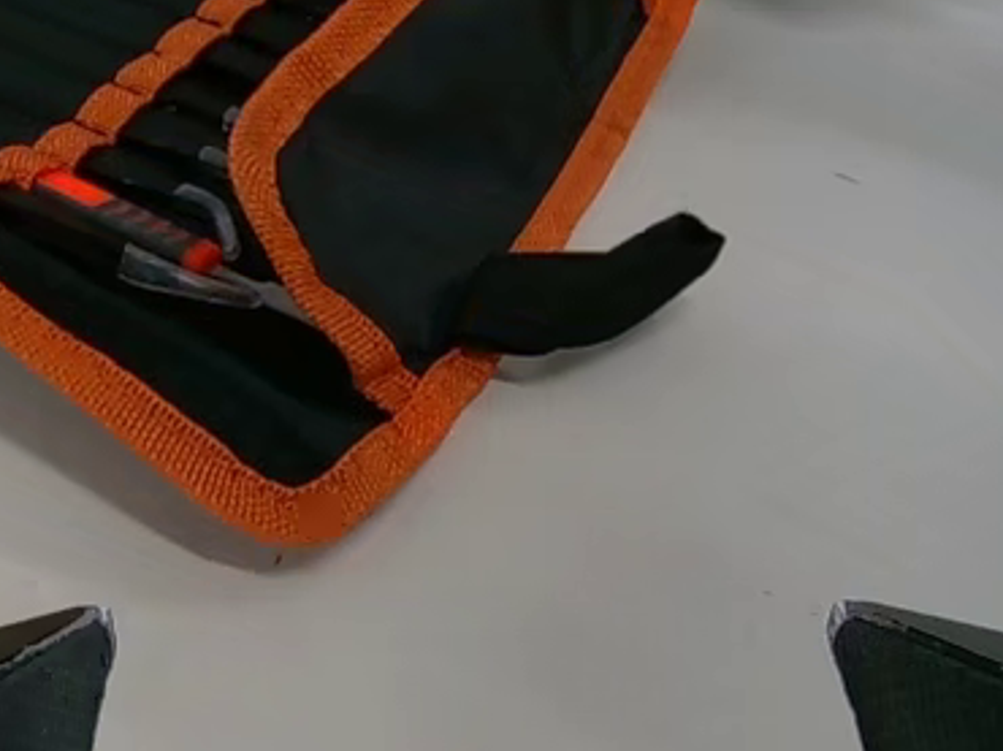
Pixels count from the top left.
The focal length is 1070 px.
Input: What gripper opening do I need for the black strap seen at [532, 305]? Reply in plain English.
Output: The black strap seen at [532, 305] is roughly 1.6 cm across.
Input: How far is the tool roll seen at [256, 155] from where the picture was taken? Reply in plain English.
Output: The camera's distance to the tool roll seen at [256, 155] comes out to 19.4 cm.
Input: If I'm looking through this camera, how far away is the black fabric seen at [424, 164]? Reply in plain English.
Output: The black fabric seen at [424, 164] lies at roughly 20.7 cm from the camera.
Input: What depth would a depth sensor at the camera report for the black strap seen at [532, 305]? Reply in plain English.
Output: From the viewpoint of this photo, the black strap seen at [532, 305] is 18.6 cm away.
